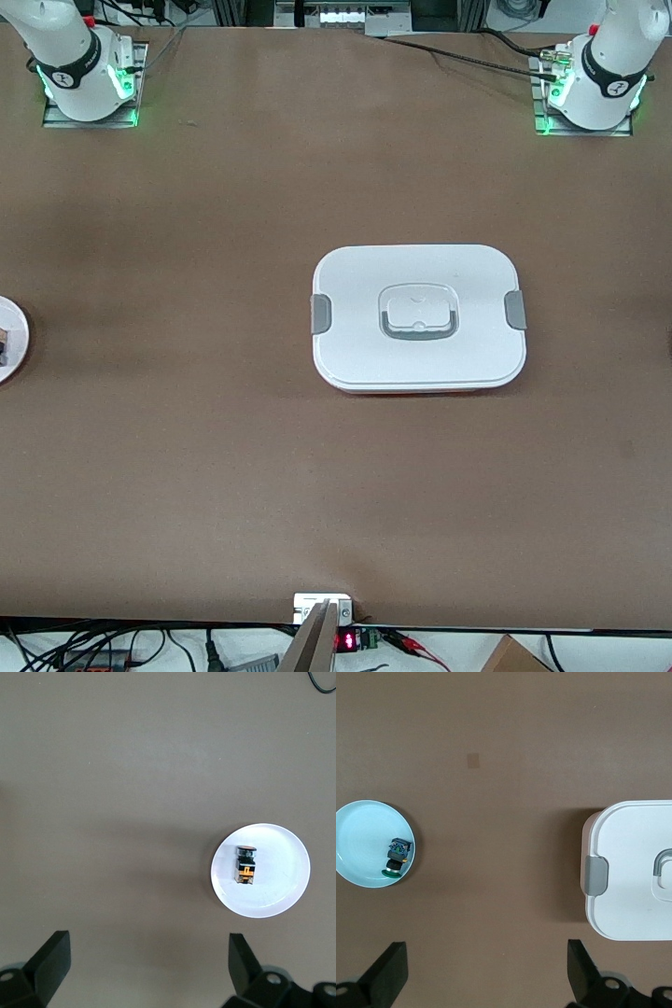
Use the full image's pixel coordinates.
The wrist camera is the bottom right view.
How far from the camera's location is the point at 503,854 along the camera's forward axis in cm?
58.7

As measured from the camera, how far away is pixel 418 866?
0.590m

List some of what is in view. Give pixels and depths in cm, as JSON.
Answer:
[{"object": "light-blue plate", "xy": [354, 843], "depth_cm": 58.0}]

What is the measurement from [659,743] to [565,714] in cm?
20.5

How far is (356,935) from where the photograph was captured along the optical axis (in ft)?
2.021

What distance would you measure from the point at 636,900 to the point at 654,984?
34.1cm

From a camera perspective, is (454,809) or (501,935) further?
(501,935)

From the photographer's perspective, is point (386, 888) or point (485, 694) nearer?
point (485, 694)

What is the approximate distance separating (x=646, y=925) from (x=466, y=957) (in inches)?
15.45

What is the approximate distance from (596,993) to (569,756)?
1.707ft

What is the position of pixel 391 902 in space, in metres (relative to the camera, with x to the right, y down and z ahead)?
(-0.252, 0.140, 0.604)

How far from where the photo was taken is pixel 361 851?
0.583 meters

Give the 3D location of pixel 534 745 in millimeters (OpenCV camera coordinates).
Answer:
(62, -191, 551)

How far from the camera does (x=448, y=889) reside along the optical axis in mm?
599

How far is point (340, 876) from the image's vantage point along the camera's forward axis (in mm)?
593

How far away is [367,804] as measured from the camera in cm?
56.0

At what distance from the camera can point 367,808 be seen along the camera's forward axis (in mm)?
564
